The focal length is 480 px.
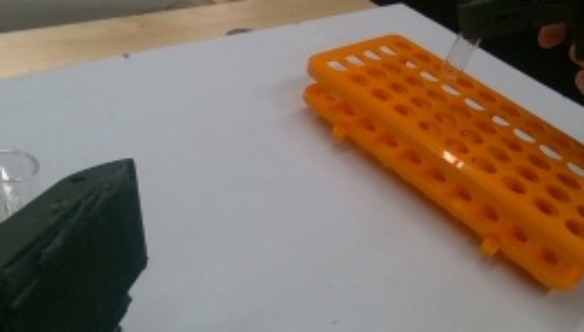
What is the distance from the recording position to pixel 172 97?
0.379 m

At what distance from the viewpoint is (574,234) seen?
10.53 inches

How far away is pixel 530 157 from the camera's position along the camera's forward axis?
0.325 m

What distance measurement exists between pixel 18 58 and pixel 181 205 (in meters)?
0.230

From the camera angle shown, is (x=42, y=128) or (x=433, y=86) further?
(x=433, y=86)

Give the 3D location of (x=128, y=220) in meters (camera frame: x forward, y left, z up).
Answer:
(0.085, 0.028, -0.010)

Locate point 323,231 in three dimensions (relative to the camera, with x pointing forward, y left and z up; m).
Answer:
(0.301, -0.021, -0.042)

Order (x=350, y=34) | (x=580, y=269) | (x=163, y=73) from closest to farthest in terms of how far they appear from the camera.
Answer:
1. (x=580, y=269)
2. (x=163, y=73)
3. (x=350, y=34)

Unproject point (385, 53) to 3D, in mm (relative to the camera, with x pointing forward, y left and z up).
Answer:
(403, -80, 96)

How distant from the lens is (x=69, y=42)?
0.447m

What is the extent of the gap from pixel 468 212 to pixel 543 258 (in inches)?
2.09

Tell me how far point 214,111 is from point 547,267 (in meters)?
0.259

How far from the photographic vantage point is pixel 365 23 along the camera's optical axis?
570 millimetres

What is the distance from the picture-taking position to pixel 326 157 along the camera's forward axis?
0.359 metres

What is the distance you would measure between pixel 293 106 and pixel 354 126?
0.213ft

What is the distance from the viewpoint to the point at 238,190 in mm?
315

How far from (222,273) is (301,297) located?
45 millimetres

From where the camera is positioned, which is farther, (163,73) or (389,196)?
(163,73)

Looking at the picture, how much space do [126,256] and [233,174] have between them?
0.241 meters

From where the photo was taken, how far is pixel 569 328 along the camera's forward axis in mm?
275

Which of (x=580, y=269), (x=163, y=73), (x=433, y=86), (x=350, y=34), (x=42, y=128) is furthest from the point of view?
(x=350, y=34)

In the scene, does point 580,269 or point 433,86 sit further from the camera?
point 433,86

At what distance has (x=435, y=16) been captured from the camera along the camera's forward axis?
4.297ft
